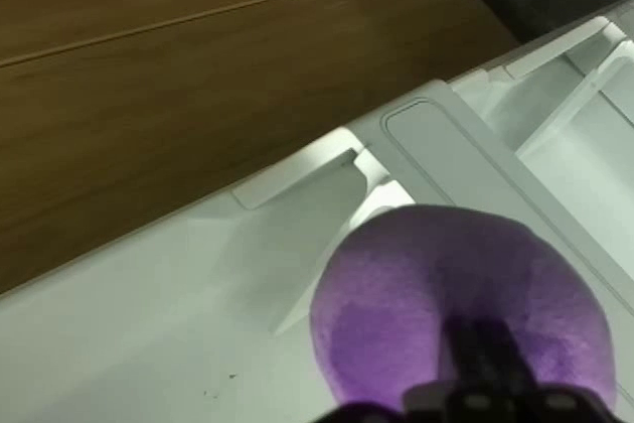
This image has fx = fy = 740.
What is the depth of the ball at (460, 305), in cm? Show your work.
Real size ~ 6.9 cm
Endpoints: (310, 308), (597, 303)
Size in pixels = sqrt((597 - 310)**2 + (308 - 303)**2) = 287 px
Depth = focal length * real size / size in pixels = 740 * 6.9 / 287 = 17.8 cm
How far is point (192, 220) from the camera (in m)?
0.380
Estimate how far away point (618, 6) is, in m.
0.603
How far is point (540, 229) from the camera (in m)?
0.367
